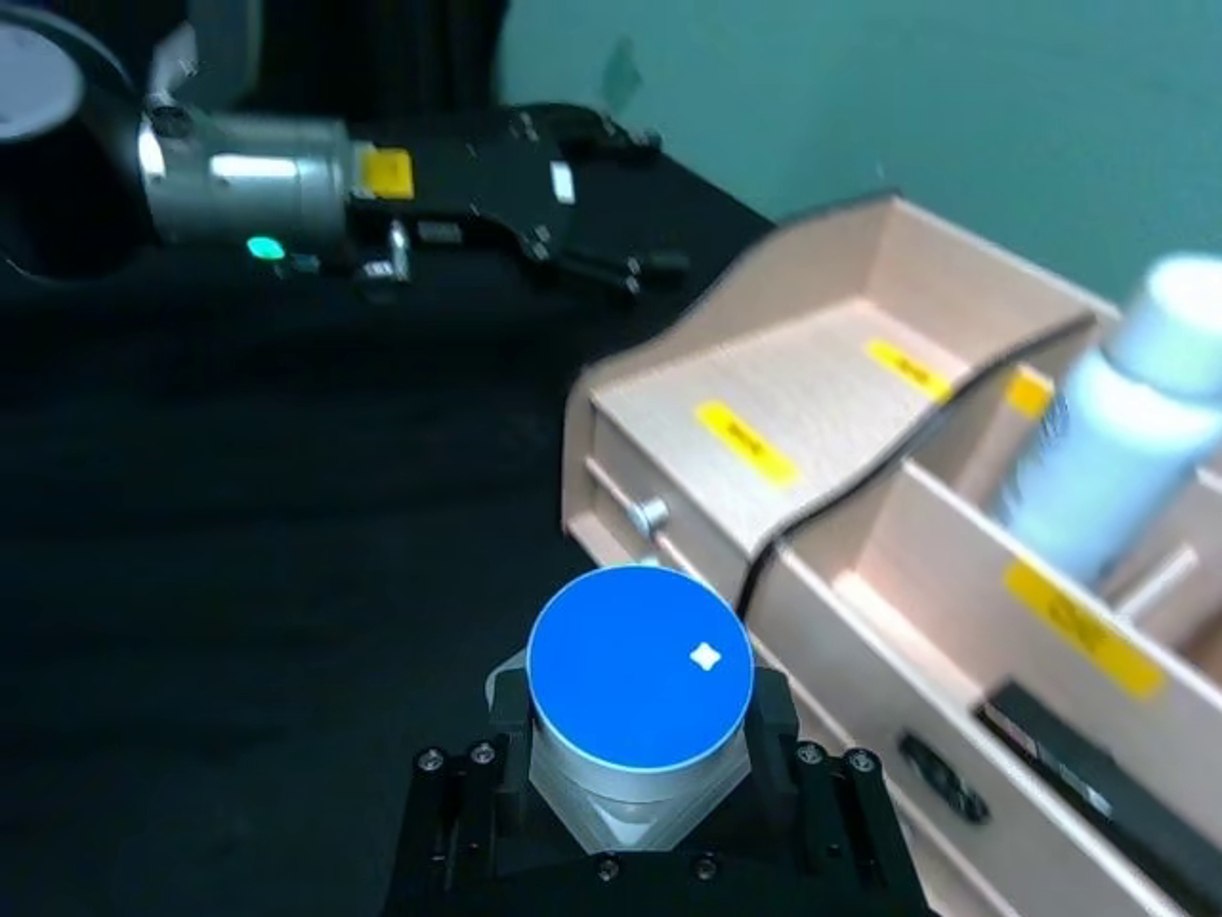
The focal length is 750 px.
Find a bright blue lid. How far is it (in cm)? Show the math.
Location: (640, 665)
Opposite edges: (527, 669), (753, 669)
Apparent size = 753 − 527 = 226 px
Actual size ≈ 4.6 cm
Distance from the camera = focal length × actual size / apparent size = 750 × 4.6 / 226 = 15.3 cm
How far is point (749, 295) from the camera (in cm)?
33.8
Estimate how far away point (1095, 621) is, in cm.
22.3
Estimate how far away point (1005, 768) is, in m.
0.198
